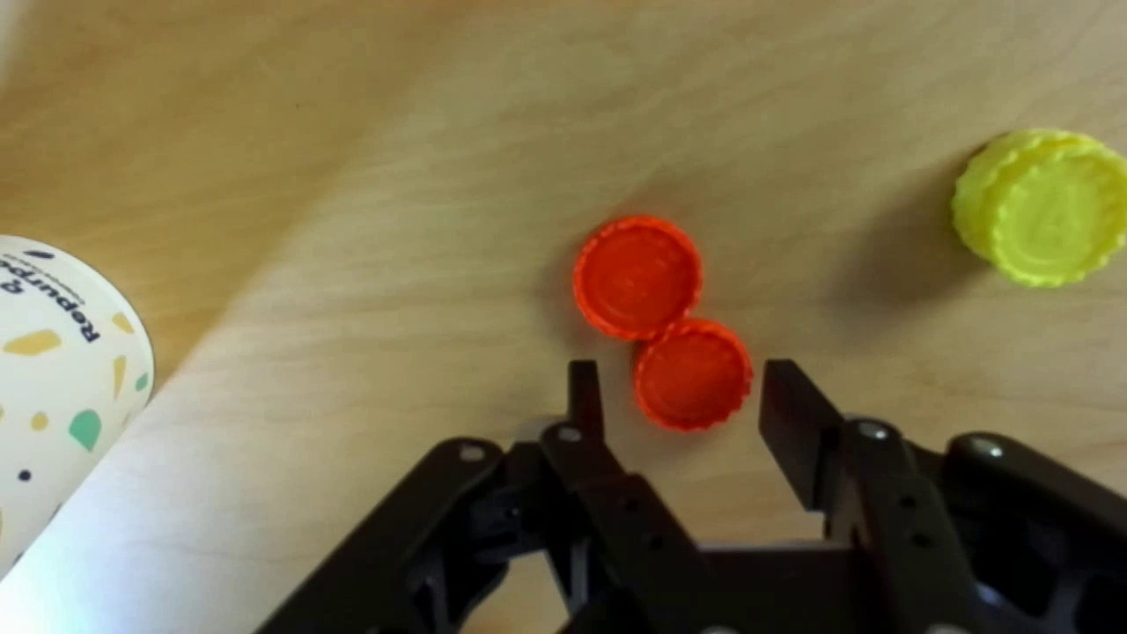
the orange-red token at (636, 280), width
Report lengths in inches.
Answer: 1.2 in.
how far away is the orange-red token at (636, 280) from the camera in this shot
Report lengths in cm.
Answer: 15.8 cm.
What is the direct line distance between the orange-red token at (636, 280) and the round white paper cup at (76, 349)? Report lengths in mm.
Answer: 129 mm.
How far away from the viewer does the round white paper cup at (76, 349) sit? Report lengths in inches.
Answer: 5.7 in.
